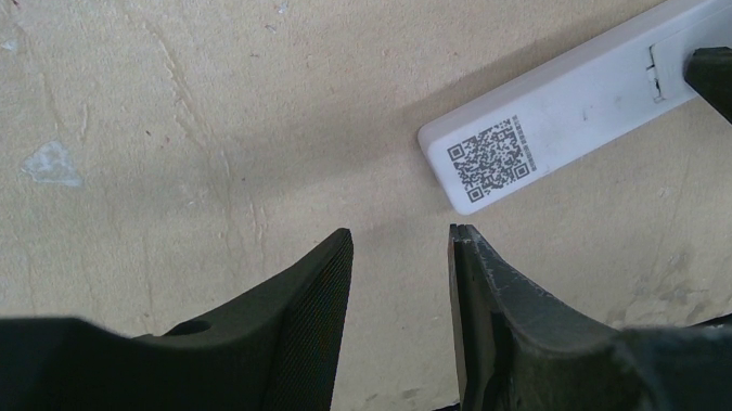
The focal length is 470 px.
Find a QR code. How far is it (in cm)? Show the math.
Pixel: (492, 156)
Edges: (459, 176), (525, 143)
Span in the image = √((525 - 459)² + (176 - 143)²) = 74 px
Actual span ≈ 2.7 cm
Distance from the camera = focal length · actual span / span in the image = 470 · 2.7 / 74 = 17.1 cm
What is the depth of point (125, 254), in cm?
17.9
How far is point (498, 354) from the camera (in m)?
0.071
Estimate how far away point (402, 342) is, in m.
0.226
